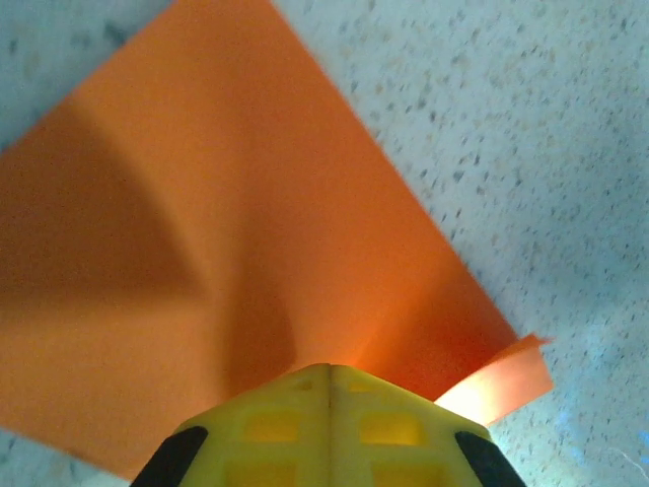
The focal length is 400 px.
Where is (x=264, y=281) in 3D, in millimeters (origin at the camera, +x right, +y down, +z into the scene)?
(-14, 9, 95)

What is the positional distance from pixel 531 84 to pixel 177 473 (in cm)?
15.1

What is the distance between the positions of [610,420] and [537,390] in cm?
8.8

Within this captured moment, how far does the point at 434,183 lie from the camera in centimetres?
12.0

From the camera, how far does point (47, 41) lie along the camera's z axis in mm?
68

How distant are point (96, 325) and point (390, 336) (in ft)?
0.255

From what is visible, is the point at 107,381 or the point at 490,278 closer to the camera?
the point at 107,381

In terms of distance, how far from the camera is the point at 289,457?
2.26 inches

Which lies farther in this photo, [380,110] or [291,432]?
[380,110]

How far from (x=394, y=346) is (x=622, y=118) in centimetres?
14.9

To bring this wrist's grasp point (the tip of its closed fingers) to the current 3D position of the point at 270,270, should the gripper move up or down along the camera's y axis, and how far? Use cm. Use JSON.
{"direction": "up", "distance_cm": 2.8}

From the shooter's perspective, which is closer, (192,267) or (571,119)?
(192,267)

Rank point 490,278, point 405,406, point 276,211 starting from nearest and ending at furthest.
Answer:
point 405,406 < point 276,211 < point 490,278

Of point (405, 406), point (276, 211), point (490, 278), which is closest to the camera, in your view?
point (405, 406)

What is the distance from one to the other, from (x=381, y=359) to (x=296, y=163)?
0.206 ft

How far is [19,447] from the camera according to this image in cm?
7.5

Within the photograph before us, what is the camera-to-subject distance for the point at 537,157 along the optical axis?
0.474 feet

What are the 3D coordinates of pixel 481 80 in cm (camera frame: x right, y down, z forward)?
(4.9, -5.1, 12.3)

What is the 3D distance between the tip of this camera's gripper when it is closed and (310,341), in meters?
0.015

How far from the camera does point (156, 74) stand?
0.251 ft

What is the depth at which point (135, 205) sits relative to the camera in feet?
0.258

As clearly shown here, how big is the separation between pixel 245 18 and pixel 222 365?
77 millimetres

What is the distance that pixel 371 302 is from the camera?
0.113 m

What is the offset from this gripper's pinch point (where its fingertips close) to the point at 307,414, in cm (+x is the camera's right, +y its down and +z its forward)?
(-0.4, -0.4, -2.4)

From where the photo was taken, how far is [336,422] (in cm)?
6.6

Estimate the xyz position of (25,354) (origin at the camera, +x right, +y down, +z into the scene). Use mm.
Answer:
(-56, 21, 73)

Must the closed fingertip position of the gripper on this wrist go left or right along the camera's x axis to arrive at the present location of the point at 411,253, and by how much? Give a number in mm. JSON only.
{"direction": "right", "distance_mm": 25}
